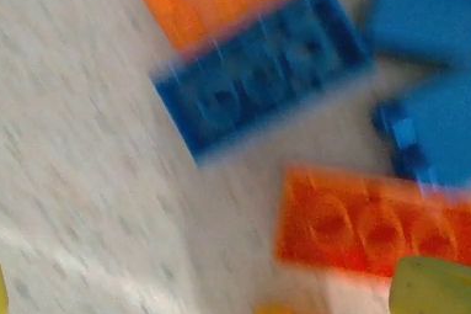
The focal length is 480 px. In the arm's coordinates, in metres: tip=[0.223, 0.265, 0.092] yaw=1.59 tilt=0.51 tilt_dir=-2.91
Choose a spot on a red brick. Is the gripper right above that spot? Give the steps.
Red brick: at (383, 223)
Spot straight below the gripper: (223, 207)
Offset right in the image ≈ 0.051 m
Offset up in the image ≈ -0.001 m
Image right, in the arm's axes = (cos(yaw), sin(yaw)) = (cos(1.59), sin(1.59)) = (-0.019, 1.000)
Image up, in the arm's axes = (-sin(yaw), cos(yaw)) = (-1.000, -0.019)
Move = offset right * image right + offset up * image up = 0.051 * (-0.019, 1.000) + (-0.001) * (-1.000, -0.019) = (0.000, 0.051) m
Target = tip + move = (0.223, 0.265) + (0.000, 0.051) = (0.223, 0.316) m
Length of the move = sqrt(0.000^2 + 0.051^2) = 0.051 m
Lined up (within 0.02 m)? 0.051 >= 0.02, so no
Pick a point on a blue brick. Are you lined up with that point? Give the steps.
Blue brick: at (262, 69)
Spot straight below the gripper: (223, 207)
Offset right in the image ≈ 0.015 m
Offset up in the image ≈ 0.048 m
Image right, in the arm's axes = (cos(yaw), sin(yaw)) = (cos(1.59), sin(1.59)) = (-0.019, 1.000)
Image up, in the arm's axes = (-sin(yaw), cos(yaw)) = (-1.000, -0.019)
Move = offset right * image right + offset up * image up = 0.015 * (-0.019, 1.000) + 0.048 * (-1.000, -0.019) = (-0.048, 0.014) m
Target = tip + move = (0.223, 0.265) + (-0.048, 0.014) = (0.175, 0.279) m
Length of the move = sqrt((-0.048)^2 + 0.014^2) = 0.050 m
Lined up (within 0.02 m)? 0.050 >= 0.02, so no
